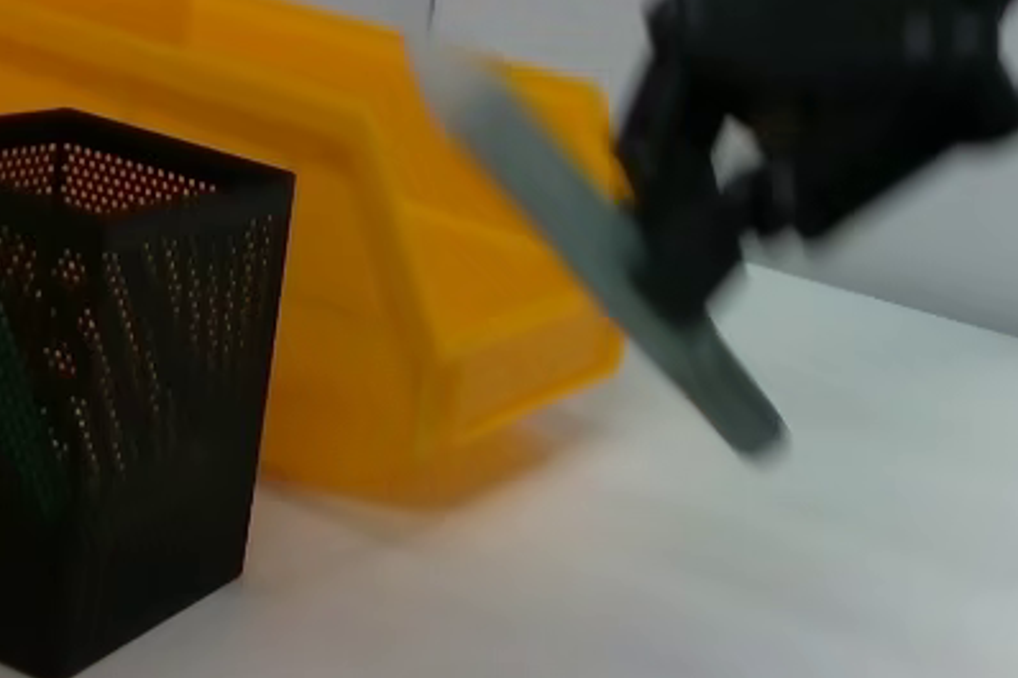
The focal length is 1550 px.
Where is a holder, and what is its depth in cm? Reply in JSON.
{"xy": [72, 379], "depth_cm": 33.1}
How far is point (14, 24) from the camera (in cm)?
47.5
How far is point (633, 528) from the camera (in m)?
0.487
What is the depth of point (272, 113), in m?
0.435
